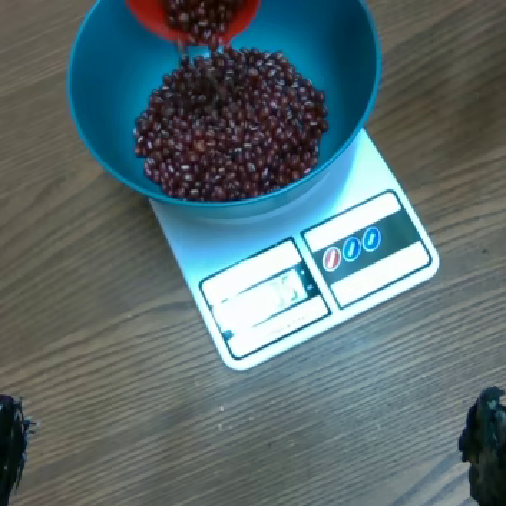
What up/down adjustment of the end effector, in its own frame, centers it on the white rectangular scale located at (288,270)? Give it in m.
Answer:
down 0.064 metres
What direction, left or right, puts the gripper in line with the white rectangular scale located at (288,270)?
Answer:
right
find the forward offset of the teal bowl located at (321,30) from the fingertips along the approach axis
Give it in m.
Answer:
0.250 metres
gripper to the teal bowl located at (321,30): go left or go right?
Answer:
right
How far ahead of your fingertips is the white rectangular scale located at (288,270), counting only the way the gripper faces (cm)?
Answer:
19.3 centimetres
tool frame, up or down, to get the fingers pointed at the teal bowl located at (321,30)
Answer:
up
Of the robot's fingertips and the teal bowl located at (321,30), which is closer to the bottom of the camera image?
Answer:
the robot's fingertips
